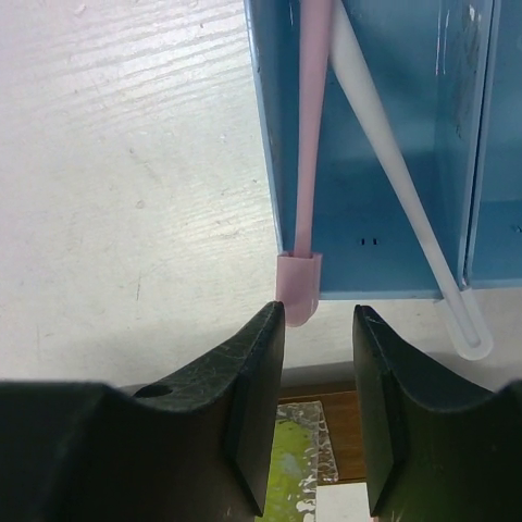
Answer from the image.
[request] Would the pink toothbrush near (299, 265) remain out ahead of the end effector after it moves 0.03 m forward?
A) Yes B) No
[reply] B
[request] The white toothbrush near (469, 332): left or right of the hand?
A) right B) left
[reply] A
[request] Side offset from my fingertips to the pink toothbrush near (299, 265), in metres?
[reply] Left by 0.006 m
